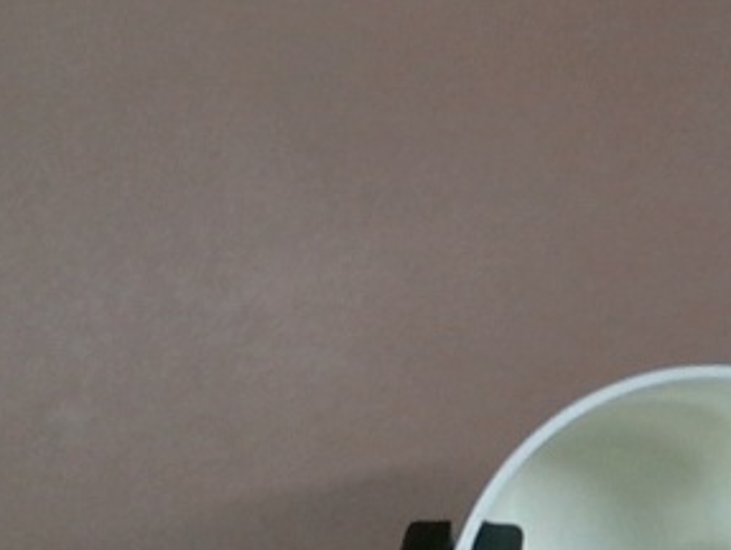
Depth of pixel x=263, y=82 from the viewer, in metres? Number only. 0.326
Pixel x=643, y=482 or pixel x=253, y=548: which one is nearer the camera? pixel x=643, y=482
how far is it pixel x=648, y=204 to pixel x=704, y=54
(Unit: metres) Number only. 0.052
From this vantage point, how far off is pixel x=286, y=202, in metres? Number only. 0.320
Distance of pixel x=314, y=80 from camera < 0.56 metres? yes
